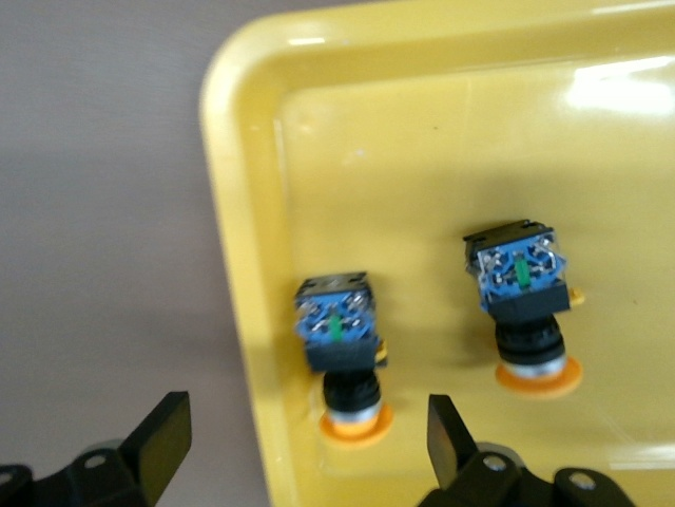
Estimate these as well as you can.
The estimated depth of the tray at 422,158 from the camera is 7.7 inches.
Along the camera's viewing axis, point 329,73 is 7.0 inches out.
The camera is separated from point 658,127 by 7.2 inches.
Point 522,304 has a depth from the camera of 7.1 inches.
